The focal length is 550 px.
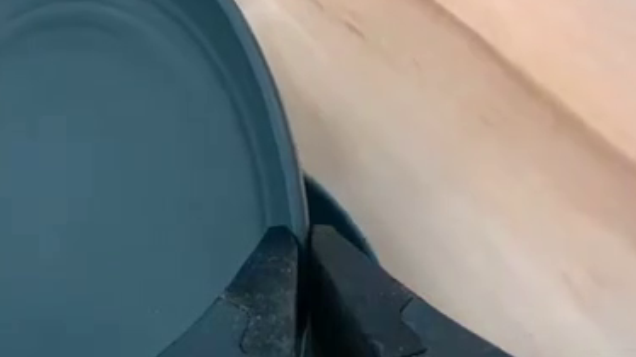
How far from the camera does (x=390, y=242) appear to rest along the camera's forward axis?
7.79 inches

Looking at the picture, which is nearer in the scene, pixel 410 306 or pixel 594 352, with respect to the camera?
pixel 410 306

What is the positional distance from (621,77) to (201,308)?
0.16 m

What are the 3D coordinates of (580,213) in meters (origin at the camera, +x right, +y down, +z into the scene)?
(0.082, 0.011, 0.186)

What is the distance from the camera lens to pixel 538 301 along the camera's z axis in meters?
0.18

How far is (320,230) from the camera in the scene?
0.10 meters

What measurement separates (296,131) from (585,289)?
0.11 meters

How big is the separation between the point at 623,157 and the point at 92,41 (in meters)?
0.17

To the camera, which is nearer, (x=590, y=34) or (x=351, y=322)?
(x=351, y=322)

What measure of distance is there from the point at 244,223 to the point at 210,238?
0.41 inches

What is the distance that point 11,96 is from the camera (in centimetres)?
16.1

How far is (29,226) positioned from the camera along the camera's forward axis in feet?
0.51

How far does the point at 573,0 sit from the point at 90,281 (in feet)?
0.64

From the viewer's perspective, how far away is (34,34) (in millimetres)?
157

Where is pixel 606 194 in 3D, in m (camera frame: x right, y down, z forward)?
(0.090, 0.005, 0.187)

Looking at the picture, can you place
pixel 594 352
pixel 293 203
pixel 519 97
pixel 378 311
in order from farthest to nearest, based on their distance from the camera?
pixel 519 97, pixel 594 352, pixel 293 203, pixel 378 311

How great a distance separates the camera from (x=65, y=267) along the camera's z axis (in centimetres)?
14.8

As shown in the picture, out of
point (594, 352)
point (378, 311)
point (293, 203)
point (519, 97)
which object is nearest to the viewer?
point (378, 311)

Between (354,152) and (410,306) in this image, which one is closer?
(410,306)

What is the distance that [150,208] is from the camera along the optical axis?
0.457 feet

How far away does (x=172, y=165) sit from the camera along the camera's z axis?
0.14 metres

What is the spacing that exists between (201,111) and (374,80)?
0.10 metres

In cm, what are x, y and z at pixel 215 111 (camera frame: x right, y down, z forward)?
(-2.5, -1.6, 13.3)
